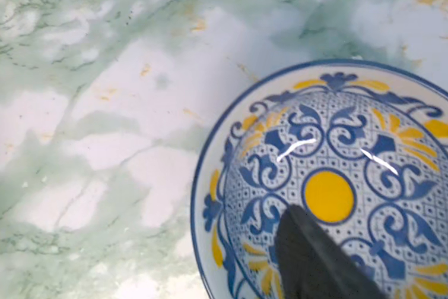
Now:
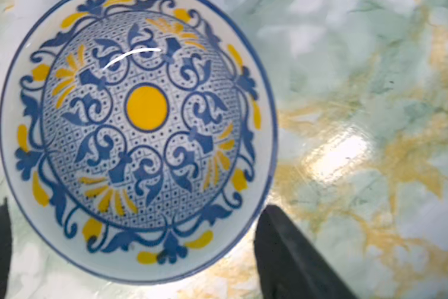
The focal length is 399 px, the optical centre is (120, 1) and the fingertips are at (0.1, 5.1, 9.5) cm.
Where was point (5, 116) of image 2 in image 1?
[207, 156]
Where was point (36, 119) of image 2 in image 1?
[225, 168]
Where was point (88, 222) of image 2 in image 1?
out of view
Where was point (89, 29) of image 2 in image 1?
[307, 95]
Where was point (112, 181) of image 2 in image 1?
[271, 259]
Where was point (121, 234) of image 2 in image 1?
out of view
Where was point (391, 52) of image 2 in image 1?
out of view
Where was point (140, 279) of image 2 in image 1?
out of view
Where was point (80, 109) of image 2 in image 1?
[255, 167]
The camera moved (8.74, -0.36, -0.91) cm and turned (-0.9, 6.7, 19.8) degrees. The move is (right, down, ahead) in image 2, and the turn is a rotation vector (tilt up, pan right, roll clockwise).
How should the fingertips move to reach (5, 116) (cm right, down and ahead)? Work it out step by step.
Match in image 1: (207, 156)
Lens distortion: small
With the camera's turn undone = (207, 156) rotated by (0.9, -6.7, -19.8) degrees = (204, 116)
Parallax in x = 204 - 5 = 199 px
Pixels from centre = 204 - 120 = 84 px
Depth = (focal length * move right - pixels from centre * move ahead) / parallax = (399 * 8.74 - 84 * (-0.91)) / 199 = (3487.26 - (-76.44)) / 199 = 3563.7 / 199 = 17.9 cm
Right of the camera ~ -5.2 cm
Down from the camera ~ 4.8 cm
Offset = (right, down, depth) - fingertips = (-5.2, 4.8, 17.9) - (0.1, 5.1, 9.5) = (-5.3, -0.3, 8.4) cm
Between the fingers? no
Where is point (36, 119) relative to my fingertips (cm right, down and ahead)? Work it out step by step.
Match in image 1: (225, 168)
Lens distortion: small
With the camera's turn undone = (225, 168) rotated by (0.9, -6.7, -19.8) degrees = (224, 120)
Parallax in x = 224 - 36 = 188 px
Pixels from centre = 224 - 120 = 104 px
Depth = (focal length * move right - pixels from centre * move ahead) / parallax = (399 * 8.74 - 104 * (-0.91)) / 188 = (3487.26 - (-94.64)) / 188 = 3581.9 / 188 = 19.1 cm
Right of the camera ~ -4.0 cm
Down from the camera ~ 5.3 cm
Offset = (right, down, depth) - fingertips = (-4.0, 5.3, 19.1) - (0.1, 5.1, 9.5) = (-4.1, 0.2, 9.6) cm
Between the fingers? no
